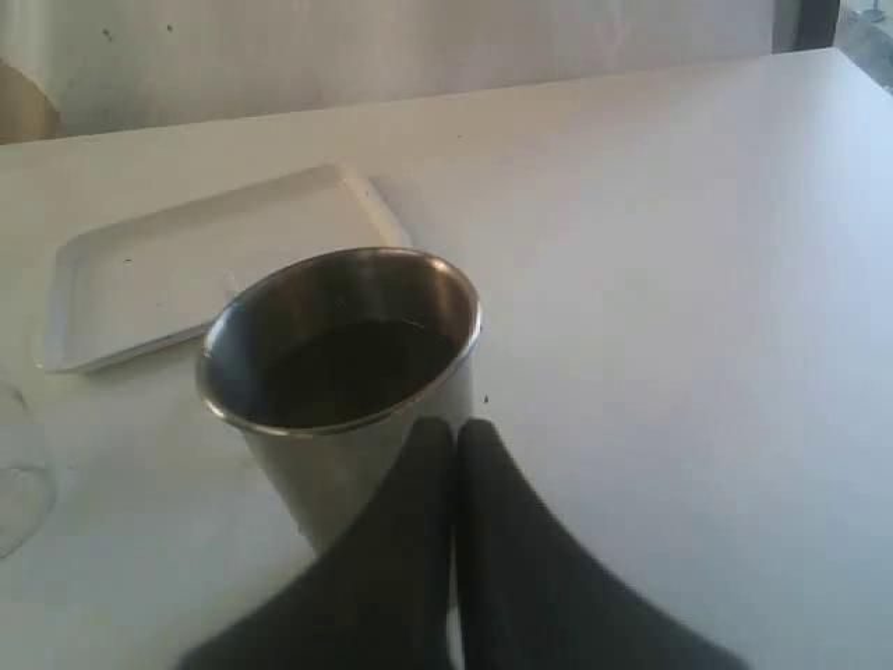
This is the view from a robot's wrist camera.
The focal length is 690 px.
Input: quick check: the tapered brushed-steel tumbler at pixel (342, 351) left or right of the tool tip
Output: Left
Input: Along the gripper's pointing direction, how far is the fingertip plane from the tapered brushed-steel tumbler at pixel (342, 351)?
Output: 139mm
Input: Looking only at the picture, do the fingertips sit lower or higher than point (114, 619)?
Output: Higher
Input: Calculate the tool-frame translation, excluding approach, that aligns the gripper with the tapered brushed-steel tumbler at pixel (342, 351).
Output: Left 39mm and down 34mm
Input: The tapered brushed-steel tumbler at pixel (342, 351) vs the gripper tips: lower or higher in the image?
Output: Higher
